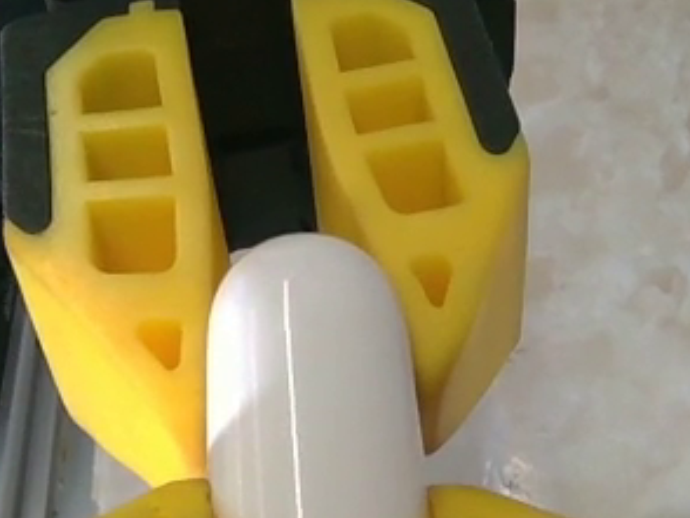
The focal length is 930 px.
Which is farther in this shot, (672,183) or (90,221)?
(672,183)

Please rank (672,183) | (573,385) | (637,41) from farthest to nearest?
(637,41)
(672,183)
(573,385)

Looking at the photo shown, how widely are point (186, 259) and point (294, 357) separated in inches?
1.09

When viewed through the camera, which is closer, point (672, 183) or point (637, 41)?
point (672, 183)

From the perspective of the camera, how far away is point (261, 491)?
3.24 inches

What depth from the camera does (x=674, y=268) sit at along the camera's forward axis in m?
0.401

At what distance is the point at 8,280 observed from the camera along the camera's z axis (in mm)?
493

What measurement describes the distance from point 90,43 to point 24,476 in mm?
345

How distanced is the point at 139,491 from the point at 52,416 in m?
0.072

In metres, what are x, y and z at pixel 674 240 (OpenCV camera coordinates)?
(0.143, -0.009, 0.409)

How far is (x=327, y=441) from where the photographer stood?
84 millimetres

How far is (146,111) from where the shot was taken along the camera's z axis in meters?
0.120

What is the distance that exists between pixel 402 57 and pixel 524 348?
28.4 centimetres

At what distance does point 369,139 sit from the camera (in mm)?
118

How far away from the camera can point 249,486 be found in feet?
0.272

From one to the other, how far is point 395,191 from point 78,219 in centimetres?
4.0

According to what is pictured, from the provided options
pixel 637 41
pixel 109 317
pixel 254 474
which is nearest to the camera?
pixel 254 474

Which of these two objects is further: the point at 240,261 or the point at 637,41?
the point at 637,41

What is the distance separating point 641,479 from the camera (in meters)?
0.349

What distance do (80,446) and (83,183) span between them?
0.341 metres

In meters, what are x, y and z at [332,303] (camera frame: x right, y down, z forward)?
(-0.001, 0.004, 0.091)

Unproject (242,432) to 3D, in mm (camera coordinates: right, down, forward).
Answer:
(-9, 16, 86)

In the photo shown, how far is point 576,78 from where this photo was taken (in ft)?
1.600
